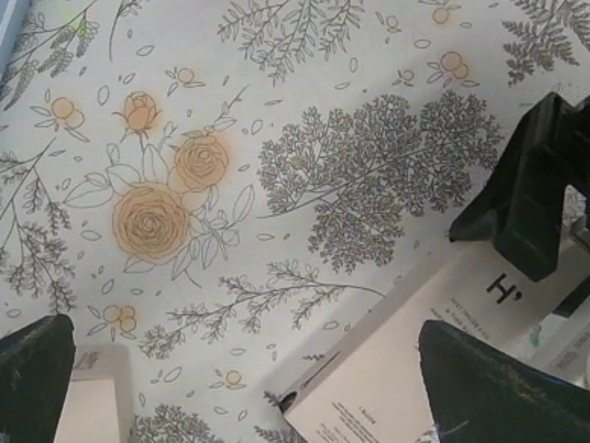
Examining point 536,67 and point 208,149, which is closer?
point 208,149

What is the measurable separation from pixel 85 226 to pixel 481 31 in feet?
0.758

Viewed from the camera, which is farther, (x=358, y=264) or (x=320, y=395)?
(x=358, y=264)

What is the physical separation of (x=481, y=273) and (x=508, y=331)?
0.107ft

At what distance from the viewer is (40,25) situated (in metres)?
0.292

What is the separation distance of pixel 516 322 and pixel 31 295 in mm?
245

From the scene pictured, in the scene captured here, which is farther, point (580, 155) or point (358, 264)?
point (358, 264)

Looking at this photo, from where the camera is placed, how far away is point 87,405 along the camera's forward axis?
24.5cm

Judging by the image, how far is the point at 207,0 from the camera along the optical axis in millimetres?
304

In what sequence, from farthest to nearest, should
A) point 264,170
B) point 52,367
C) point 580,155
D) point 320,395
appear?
point 264,170 > point 320,395 > point 580,155 > point 52,367

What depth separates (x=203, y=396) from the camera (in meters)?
0.310

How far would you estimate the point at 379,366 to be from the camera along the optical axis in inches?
11.47

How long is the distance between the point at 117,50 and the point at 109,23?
0.014 m

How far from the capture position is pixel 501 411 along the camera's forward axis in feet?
0.339

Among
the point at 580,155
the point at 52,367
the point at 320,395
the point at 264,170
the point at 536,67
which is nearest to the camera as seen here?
the point at 52,367

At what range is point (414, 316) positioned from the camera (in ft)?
0.961

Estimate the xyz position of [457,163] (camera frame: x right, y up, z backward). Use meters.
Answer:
(0.086, 0.031, -0.327)

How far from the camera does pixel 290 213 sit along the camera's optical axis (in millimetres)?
314

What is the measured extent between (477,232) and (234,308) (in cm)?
12.6

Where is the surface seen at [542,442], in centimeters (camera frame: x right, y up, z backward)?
(3.7, -3.3, -8.9)

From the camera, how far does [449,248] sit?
30.7 centimetres

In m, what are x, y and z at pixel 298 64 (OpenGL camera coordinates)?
(0.001, 0.080, -0.312)

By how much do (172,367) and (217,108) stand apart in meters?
0.137
